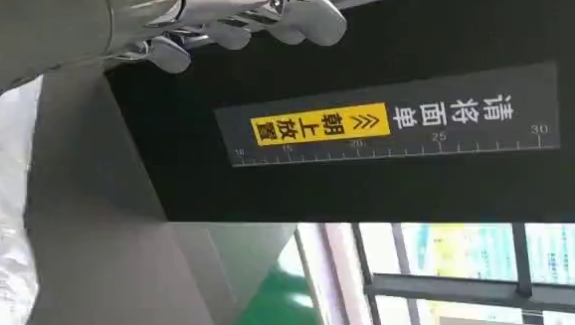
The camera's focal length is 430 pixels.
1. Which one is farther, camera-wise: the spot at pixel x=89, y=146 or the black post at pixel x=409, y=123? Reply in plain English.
Of the two, the spot at pixel x=89, y=146 and the black post at pixel x=409, y=123, the farther is the spot at pixel x=89, y=146.
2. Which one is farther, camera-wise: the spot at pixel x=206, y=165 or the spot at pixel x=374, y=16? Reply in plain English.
Of the two, the spot at pixel x=206, y=165 and the spot at pixel x=374, y=16, the farther is the spot at pixel x=206, y=165.
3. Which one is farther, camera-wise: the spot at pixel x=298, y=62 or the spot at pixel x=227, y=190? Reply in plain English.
Of the two, the spot at pixel x=298, y=62 and the spot at pixel x=227, y=190, the farther is the spot at pixel x=227, y=190.
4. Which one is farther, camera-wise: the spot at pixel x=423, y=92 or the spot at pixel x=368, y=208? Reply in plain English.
Of the two, the spot at pixel x=423, y=92 and the spot at pixel x=368, y=208, the farther is the spot at pixel x=368, y=208.
